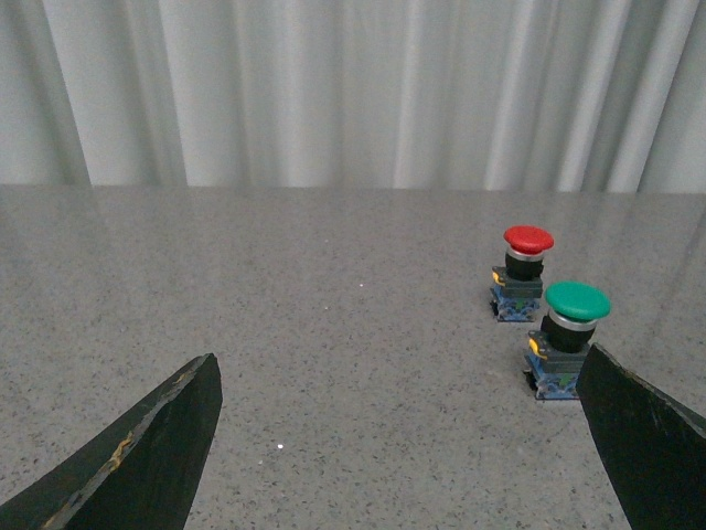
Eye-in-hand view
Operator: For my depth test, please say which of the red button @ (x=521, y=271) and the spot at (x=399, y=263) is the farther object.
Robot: Farther: the spot at (x=399, y=263)
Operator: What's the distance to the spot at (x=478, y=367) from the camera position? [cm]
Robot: The camera is 32.5 centimetres from the spot at (x=478, y=367).
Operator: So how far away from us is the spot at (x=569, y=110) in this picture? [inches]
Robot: Looks like 24.9 inches.
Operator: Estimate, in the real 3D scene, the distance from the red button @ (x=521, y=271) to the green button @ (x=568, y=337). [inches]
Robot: Best guess: 3.7 inches.
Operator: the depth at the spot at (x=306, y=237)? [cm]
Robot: About 52.2 centimetres from the camera.
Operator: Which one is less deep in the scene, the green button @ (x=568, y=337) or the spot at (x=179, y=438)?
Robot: Going with the spot at (x=179, y=438).
